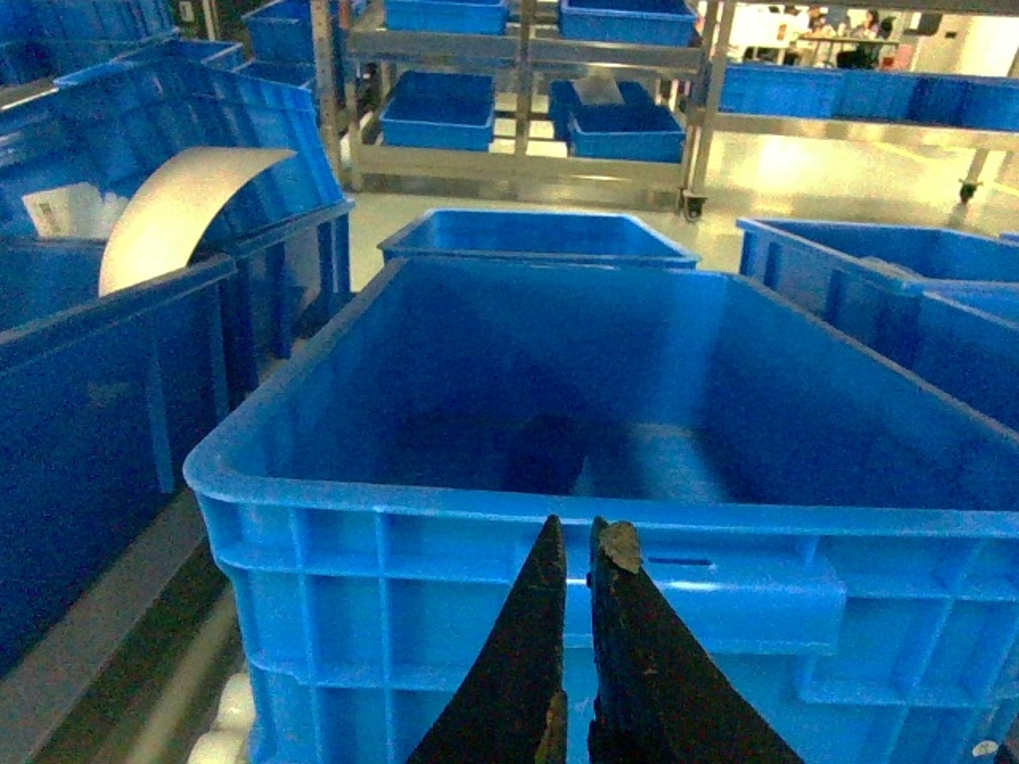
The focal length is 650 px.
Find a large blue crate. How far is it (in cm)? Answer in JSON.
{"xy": [486, 234], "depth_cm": 101.2}
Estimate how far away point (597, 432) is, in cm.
62.1
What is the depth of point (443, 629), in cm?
21.6
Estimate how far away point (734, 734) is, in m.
0.062
